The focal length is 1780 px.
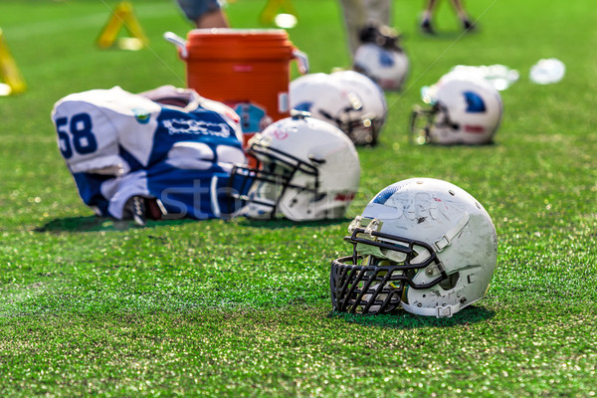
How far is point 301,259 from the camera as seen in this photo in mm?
7879

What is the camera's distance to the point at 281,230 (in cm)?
897

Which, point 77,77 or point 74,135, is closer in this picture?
point 74,135

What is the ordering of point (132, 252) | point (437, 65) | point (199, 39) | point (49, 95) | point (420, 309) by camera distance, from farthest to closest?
point (437, 65) → point (49, 95) → point (199, 39) → point (132, 252) → point (420, 309)

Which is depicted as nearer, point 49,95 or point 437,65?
point 49,95

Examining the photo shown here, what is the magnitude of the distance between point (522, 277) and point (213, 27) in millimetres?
7560

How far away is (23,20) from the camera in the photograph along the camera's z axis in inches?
1478

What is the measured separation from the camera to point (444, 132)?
13.9 meters

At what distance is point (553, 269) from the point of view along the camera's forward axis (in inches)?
287

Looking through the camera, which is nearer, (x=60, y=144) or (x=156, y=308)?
(x=156, y=308)

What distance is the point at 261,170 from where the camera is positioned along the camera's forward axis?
29.8 ft

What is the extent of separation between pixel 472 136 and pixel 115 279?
6.77 metres

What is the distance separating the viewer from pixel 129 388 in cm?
511

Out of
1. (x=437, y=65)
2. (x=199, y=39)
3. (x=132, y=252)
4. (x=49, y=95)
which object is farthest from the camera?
(x=437, y=65)

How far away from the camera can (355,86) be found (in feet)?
43.4

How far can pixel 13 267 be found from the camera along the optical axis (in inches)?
309

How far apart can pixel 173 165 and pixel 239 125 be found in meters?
1.08

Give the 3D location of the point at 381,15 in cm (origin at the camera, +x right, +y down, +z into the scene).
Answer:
(98, -217, 2098)

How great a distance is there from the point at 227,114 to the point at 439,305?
167 inches

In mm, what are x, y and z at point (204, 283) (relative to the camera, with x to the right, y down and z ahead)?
(-385, 344, 7266)

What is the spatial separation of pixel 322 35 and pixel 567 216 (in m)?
22.9

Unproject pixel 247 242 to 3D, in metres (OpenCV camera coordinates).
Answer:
(-0.25, 0.21, 8.53)

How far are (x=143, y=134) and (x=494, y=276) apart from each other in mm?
2735
